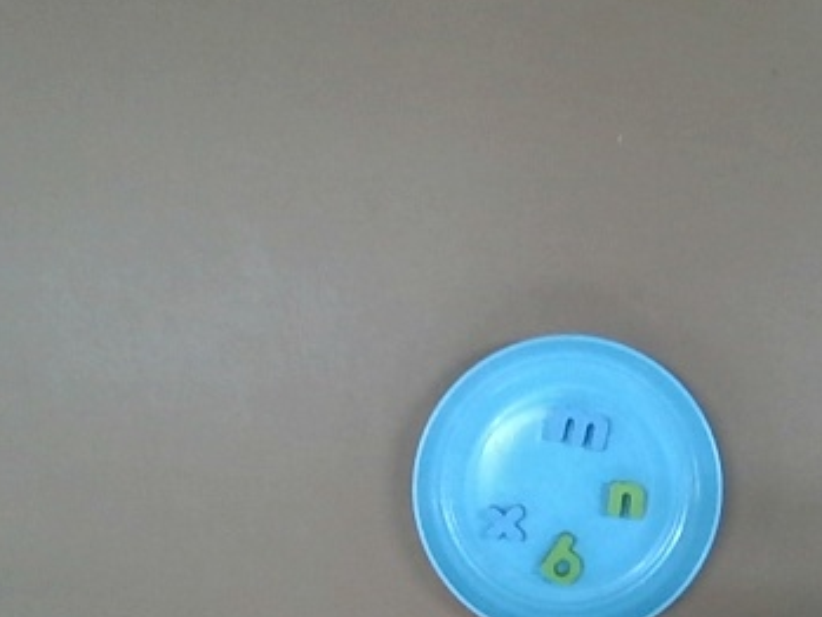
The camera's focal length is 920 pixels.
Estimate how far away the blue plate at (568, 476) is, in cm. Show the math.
True size ≈ 20.1 cm
Opposite edges: (459, 598), (677, 380)
Size in pixels = √((677 - 459)² + (598 - 380)²) = 308 px
Depth = focal length · true size / size in pixels = 920 · 20.1 / 308 = 60.0 cm
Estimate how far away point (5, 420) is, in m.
0.615
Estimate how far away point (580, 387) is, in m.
0.606
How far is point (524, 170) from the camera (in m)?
0.608
